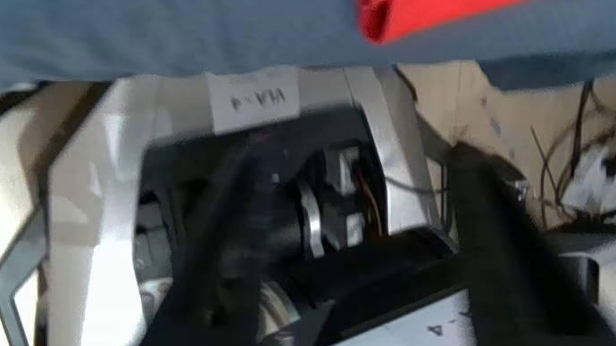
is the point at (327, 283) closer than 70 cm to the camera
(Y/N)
Y
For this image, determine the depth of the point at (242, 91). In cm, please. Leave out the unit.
60
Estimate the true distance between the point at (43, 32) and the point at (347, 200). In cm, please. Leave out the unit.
55
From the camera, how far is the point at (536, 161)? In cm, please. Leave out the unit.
107
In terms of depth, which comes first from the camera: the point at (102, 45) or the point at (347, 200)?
point at (102, 45)
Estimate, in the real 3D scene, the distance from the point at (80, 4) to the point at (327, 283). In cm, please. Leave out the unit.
28
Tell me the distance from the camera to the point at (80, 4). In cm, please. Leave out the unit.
26
